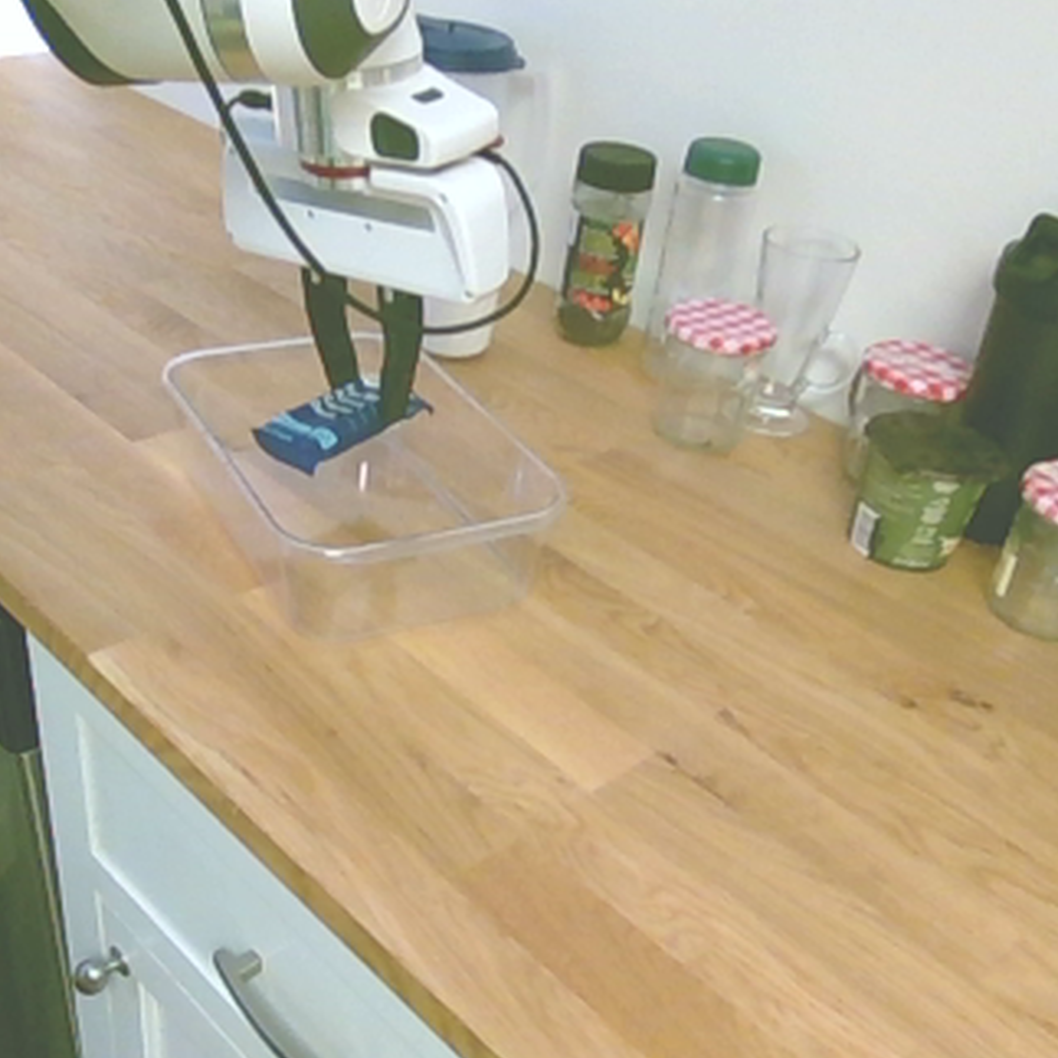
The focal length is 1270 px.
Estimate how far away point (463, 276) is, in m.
0.723
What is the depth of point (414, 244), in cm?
73.4
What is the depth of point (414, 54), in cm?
70.5
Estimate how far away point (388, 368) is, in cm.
80.7
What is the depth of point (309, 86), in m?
0.691
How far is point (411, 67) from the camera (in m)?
0.701
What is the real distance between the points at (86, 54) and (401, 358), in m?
0.252
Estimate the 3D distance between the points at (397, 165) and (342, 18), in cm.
11.5
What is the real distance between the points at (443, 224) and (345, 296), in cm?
12.0
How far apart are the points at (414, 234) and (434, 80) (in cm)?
8.3
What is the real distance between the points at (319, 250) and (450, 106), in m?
0.128
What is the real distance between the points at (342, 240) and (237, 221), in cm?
8.8
